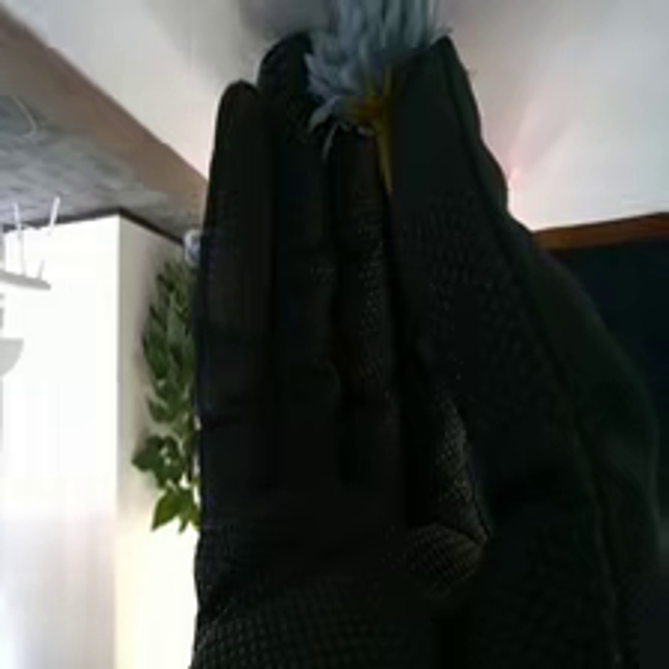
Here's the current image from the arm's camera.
(1) How far does the camera sit from the spot at pixel [88, 431] (feet)? A rough figure will do.
Solution: 7 ft
(2) Let me know the depth of the spot at pixel [94, 506]. I need it in feet. A rough figure will do.
Solution: 7 ft
(3) What is the Euclidean distance between the spot at pixel [85, 455] and the spot at pixel [111, 106] (feet)? A rough figure will do.
Solution: 8 ft
(4) How far does the spot at pixel [100, 437] lie from the point of view of this shot (feet)? A rough figure will do.
Solution: 7 ft
(5) i need the depth for the spot at pixel [85, 455]
I need it in feet. A rough figure will do.
Solution: 7 ft
(6) Which is nearer to the camera, would you say: the spot at pixel [22, 37] or the spot at pixel [111, 106]?
Solution: the spot at pixel [22, 37]
(7) the spot at pixel [82, 94] further than 0.5 ft from cam
Return a boolean.
Solution: false
